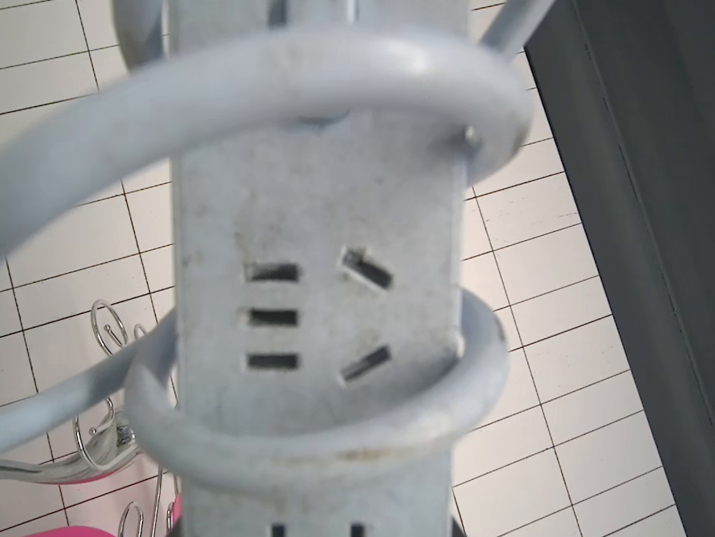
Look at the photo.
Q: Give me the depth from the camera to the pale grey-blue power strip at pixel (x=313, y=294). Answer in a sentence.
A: The pale grey-blue power strip at pixel (x=313, y=294) is at a depth of 2.8 inches.
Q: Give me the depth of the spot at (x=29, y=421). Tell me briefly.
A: The spot at (x=29, y=421) is at a depth of 2.9 inches.
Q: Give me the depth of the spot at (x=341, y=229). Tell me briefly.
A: The spot at (x=341, y=229) is at a depth of 2.7 inches.
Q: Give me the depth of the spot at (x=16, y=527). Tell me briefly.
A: The spot at (x=16, y=527) is at a depth of 18.0 inches.
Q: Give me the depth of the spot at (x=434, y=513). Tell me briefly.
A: The spot at (x=434, y=513) is at a depth of 3.0 inches.
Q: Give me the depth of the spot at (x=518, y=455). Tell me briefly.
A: The spot at (x=518, y=455) is at a depth of 23.8 inches.
